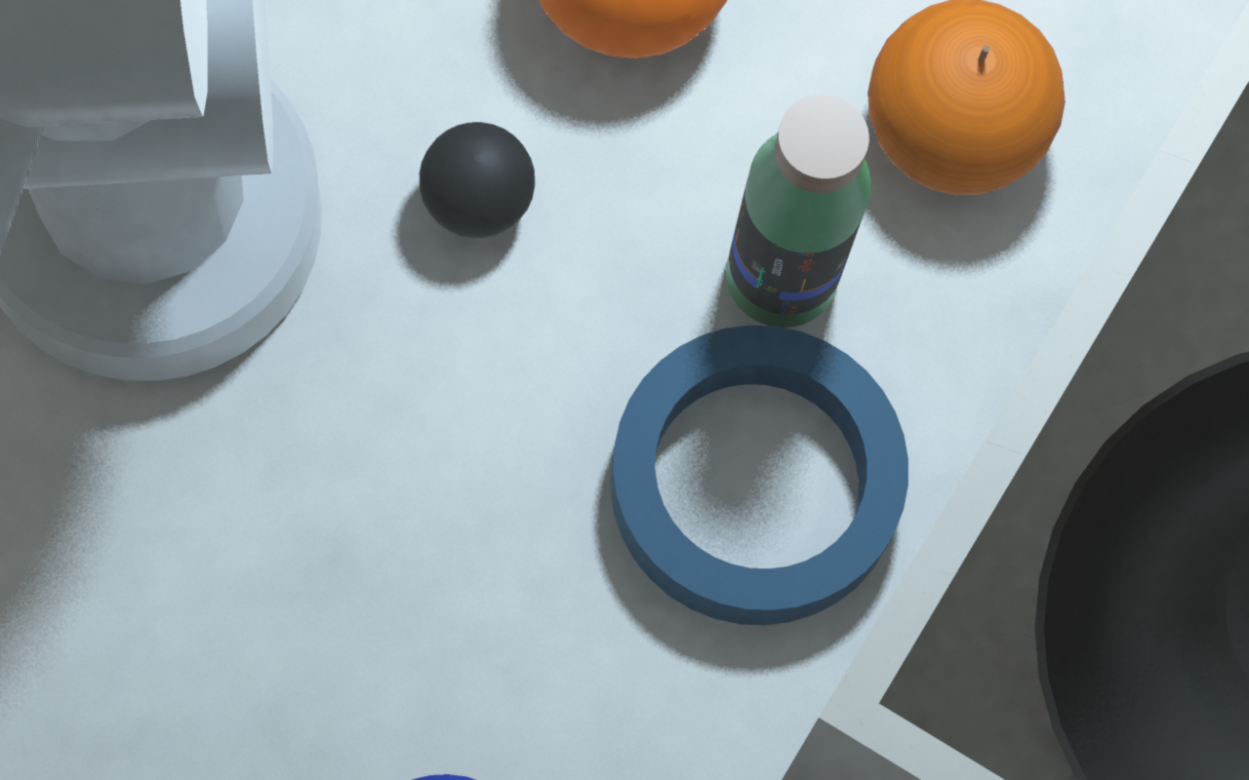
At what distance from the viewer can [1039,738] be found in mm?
1024

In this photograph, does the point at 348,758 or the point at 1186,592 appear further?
the point at 348,758

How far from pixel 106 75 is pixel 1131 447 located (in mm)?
441

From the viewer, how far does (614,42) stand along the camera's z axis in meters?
1.057

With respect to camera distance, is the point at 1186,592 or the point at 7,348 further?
the point at 7,348

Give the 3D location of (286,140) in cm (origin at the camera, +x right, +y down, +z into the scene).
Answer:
(-12.3, -9.0, 104.4)

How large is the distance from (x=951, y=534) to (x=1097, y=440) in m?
0.254

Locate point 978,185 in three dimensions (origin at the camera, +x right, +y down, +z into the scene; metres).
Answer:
(0.129, -0.075, 1.052)

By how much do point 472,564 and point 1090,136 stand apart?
289 mm

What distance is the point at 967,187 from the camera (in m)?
1.054

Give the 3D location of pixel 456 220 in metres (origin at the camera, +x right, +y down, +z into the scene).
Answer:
(-0.061, -0.061, 1.045)

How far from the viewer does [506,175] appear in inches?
40.93

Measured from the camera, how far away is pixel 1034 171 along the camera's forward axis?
1.093m

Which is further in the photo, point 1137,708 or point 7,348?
point 7,348

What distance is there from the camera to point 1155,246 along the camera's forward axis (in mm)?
1083

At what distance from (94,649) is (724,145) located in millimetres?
300

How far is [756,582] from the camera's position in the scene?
101.4 cm

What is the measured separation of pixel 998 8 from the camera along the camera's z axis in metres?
1.050

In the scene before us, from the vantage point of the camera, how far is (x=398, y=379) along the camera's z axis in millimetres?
1055

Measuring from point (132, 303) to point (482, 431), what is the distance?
13.4 cm
